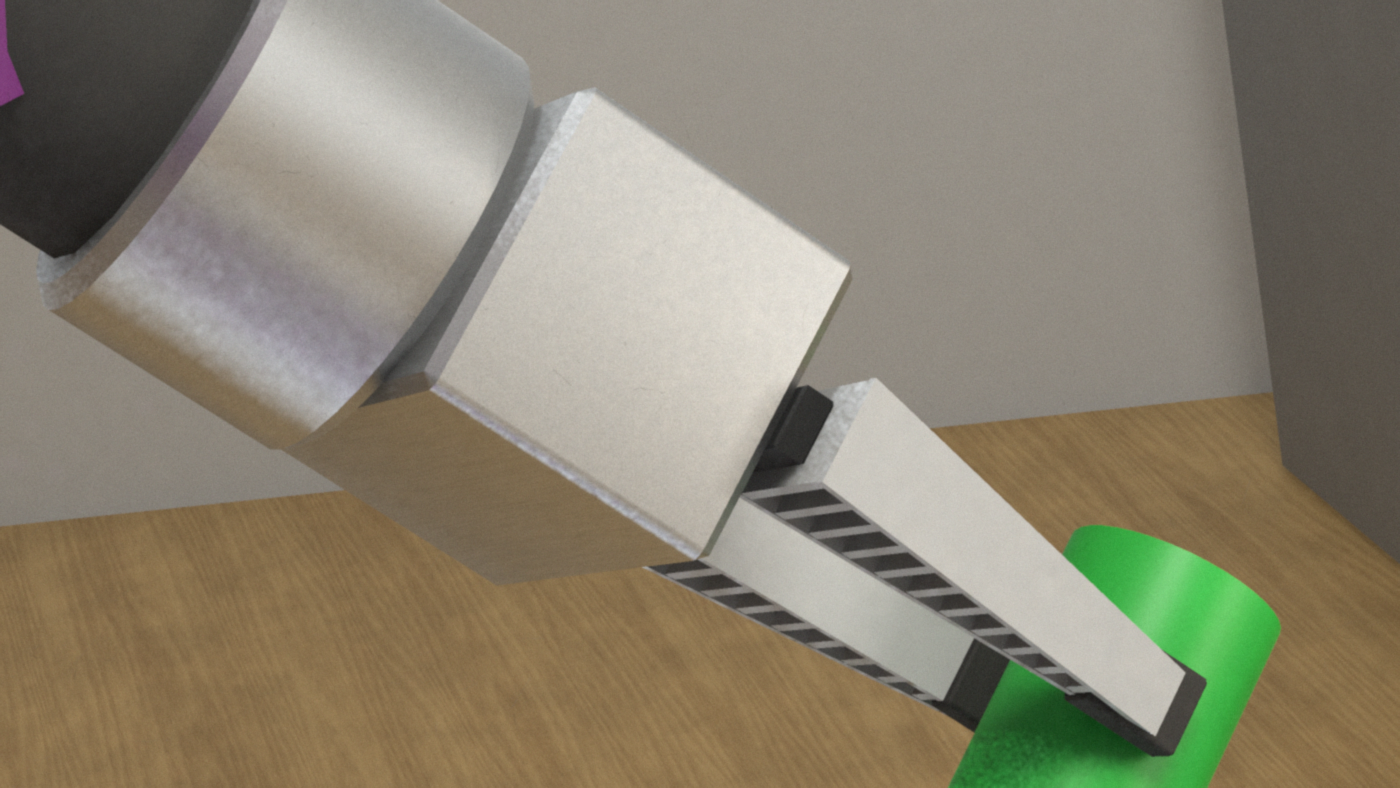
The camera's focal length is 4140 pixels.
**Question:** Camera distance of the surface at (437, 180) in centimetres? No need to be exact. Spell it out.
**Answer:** Sixty-two centimetres

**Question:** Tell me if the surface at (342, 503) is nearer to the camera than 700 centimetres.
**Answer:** Yes

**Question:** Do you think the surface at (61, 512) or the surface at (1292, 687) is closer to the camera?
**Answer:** The surface at (1292, 687)

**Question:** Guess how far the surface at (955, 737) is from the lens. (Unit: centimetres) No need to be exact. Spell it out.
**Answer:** Two hundred fifty-four centimetres

